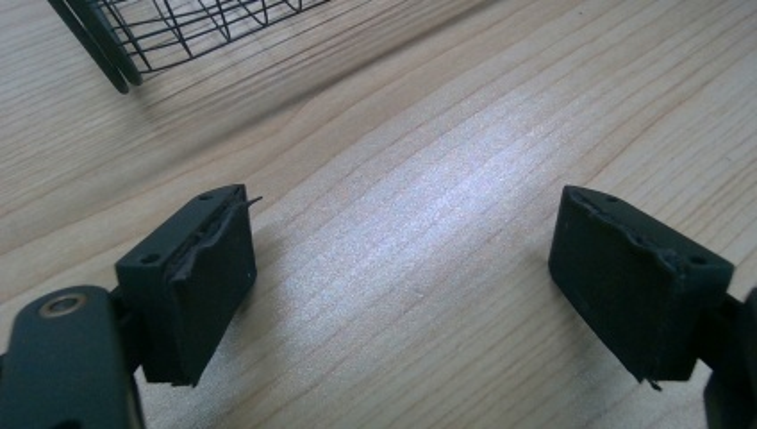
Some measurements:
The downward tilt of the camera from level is 65°.
